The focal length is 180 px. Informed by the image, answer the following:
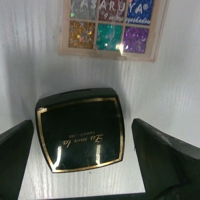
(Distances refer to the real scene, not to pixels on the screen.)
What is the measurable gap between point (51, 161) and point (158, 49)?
11.9 centimetres

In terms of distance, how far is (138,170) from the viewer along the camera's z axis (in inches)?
7.32

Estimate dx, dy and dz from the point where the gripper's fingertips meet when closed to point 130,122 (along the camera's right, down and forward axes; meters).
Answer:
(0.042, 0.001, 0.014)

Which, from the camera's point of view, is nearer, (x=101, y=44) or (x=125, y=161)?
(x=101, y=44)

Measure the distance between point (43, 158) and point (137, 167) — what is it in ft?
0.307

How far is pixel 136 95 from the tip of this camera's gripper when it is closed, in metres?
0.051

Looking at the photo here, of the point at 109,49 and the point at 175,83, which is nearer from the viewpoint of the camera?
the point at 109,49

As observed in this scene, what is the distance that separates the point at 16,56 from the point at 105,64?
6.5 centimetres

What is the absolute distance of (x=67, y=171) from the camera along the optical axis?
14.8 cm

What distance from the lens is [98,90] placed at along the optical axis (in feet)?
0.461

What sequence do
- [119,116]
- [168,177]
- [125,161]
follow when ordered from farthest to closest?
[125,161] > [119,116] > [168,177]

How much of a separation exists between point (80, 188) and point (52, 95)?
0.105 meters

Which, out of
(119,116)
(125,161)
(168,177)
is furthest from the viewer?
(125,161)

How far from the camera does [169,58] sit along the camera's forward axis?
147 mm

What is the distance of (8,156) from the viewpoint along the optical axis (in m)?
0.096

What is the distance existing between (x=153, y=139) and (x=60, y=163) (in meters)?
0.078

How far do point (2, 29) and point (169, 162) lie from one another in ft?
0.420

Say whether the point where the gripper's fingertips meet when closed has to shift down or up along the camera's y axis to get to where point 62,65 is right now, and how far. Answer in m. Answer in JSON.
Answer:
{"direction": "up", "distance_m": 0.045}

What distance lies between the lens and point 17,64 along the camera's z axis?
0.126 meters

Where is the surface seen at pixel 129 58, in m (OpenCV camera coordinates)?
(0.021, -0.030, 0.134)

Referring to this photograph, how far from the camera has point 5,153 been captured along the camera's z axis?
0.093 meters

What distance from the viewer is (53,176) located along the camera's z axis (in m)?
0.170

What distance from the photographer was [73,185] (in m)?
0.179

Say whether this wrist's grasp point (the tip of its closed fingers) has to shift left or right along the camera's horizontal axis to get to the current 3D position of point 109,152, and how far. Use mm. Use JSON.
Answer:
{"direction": "right", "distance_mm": 22}

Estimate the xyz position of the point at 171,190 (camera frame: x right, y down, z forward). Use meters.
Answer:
(0.033, 0.042, 0.086)

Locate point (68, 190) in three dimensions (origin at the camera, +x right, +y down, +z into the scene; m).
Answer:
(-0.033, 0.093, 0.180)
